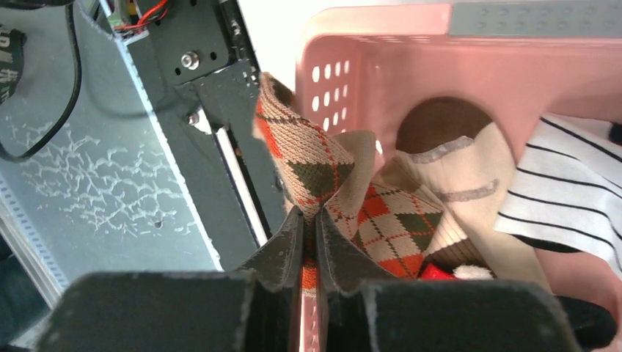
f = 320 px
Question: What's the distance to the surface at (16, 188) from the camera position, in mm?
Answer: It's about 451 millimetres away.

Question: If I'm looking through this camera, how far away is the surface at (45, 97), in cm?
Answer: The camera is 34.9 centimetres from the surface at (45, 97).

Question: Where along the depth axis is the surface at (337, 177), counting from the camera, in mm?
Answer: The surface at (337, 177) sits about 129 millimetres away.

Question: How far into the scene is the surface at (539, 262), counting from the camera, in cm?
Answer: It's about 22.0 centimetres away.

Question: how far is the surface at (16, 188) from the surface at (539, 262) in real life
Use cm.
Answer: approx 63.2 centimetres

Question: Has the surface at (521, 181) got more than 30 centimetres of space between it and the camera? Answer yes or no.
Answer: No

